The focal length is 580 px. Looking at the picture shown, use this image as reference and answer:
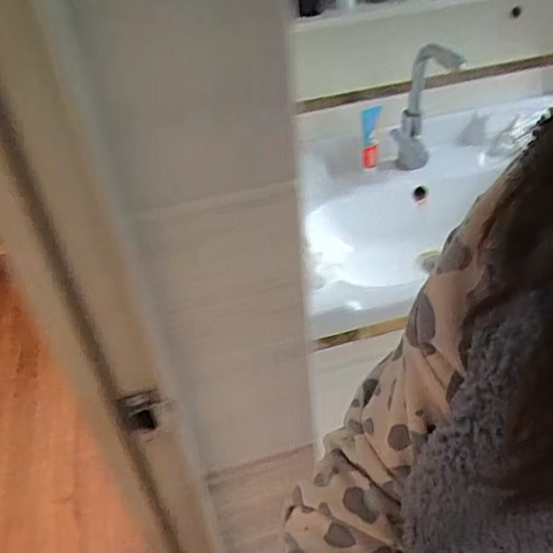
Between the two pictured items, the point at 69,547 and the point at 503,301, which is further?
the point at 69,547

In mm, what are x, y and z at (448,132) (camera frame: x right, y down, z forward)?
(367, -308, 1238)

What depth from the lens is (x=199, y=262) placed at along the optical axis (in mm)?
421

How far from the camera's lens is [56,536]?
1.45 m

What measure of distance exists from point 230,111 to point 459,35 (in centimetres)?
90.2

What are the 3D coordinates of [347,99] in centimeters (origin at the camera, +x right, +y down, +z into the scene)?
(14.1, -35.4, 115.7)

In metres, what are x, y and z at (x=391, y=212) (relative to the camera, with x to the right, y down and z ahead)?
(0.229, -0.127, 1.156)

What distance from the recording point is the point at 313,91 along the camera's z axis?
1.06 meters

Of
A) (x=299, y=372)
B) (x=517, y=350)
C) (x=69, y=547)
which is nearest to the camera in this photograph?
(x=517, y=350)

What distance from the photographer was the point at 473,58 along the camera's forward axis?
120.8cm

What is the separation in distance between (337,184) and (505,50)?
0.46 meters

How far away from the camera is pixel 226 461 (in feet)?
1.89

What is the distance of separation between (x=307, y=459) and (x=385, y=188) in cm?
69.8

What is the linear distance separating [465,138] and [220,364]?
984 millimetres

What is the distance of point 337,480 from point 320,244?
2.298 feet

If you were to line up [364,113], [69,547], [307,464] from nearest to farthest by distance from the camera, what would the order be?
[307,464] → [364,113] → [69,547]

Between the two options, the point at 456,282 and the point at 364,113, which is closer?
the point at 456,282

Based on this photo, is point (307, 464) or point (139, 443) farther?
point (307, 464)

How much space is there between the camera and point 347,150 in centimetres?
127.0

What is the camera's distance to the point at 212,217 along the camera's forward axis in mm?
401

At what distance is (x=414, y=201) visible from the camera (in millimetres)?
1199

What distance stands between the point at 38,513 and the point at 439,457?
152.1 centimetres

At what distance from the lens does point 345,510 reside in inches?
13.84
